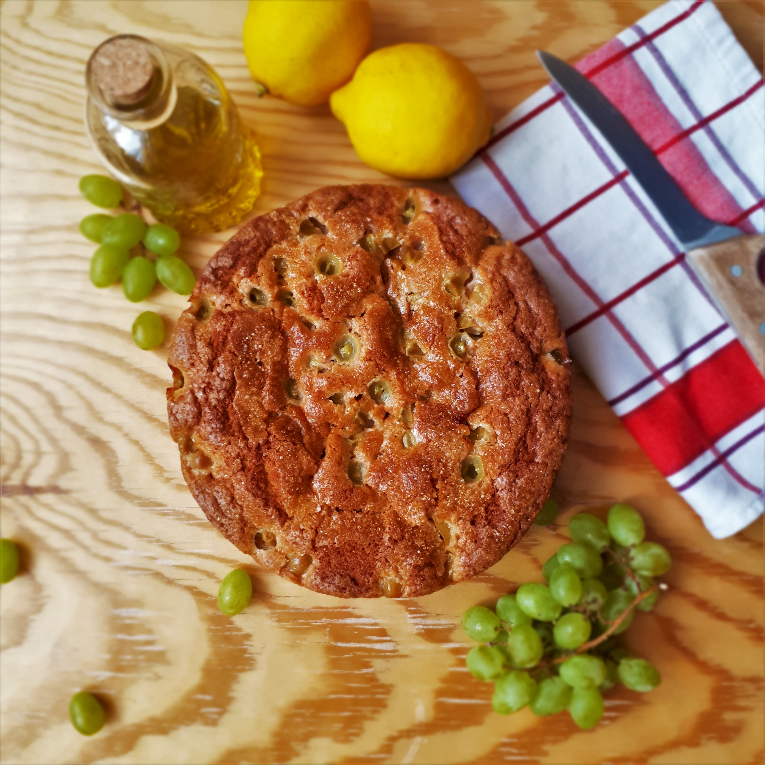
The actual distance between the glass bottle at pixel (170,134) and the cork stopper at pixel (122,70) is close to 0.05 meters.
The actual distance between the round baked cake at pixel (369,390) and the lemon at pixel (414,112) is close to 0.15 meters.
The actual distance between the bunch of green grapes at pixel (572,623) and the green grape at pixel (538,602) is close to 0.02 meters.
The actual distance between the spot at pixel (307,164) and the spot at pixel (720,76) is close to 0.25 meters.
The actual distance between the spot at pixel (176,404) and the spot at pixel (312,263) is close to 0.10 meters.
The camera is separated from the round baked cake at pixel (369,390) by 0.49 meters.
